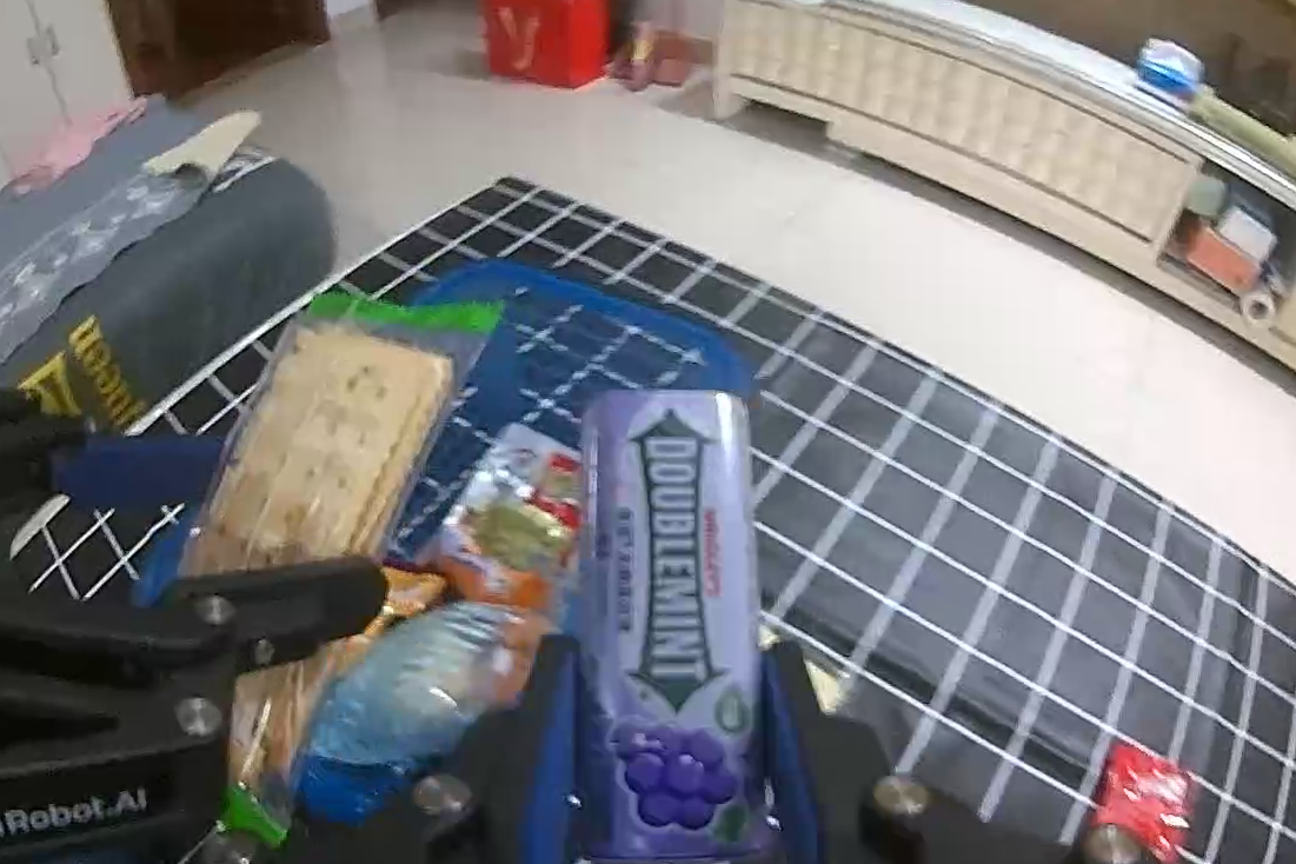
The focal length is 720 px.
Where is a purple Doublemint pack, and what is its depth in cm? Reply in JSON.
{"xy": [669, 771], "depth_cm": 9.8}
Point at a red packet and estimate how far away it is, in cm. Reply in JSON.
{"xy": [1147, 792], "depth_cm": 30.2}
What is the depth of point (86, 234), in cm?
63.1
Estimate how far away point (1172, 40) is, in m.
1.126
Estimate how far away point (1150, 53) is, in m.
1.072
